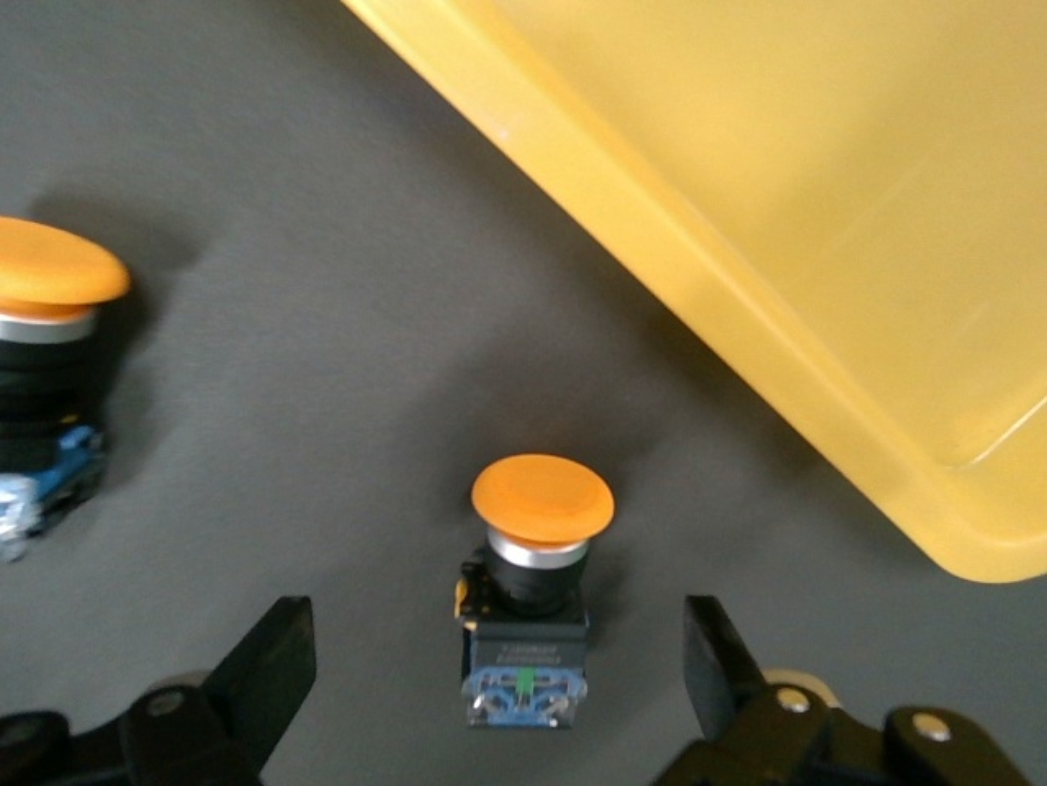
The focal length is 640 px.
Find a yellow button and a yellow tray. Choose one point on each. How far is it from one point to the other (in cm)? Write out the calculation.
Yellow button: at (543, 500), depth: about 17.0 cm
Yellow tray: at (812, 172), depth: about 17.2 cm
Gap in the image plane: about 11.5 cm
Depth gap = 17.2 - 17.0 = 0.2 cm
Total distance = sqrt(gap in the image plane^2 + depth gap^2) = sqrt(11.5^2 + 0.2^2) = 11.5 cm
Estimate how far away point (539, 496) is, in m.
0.171
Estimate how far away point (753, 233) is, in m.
0.175
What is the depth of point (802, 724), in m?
0.097
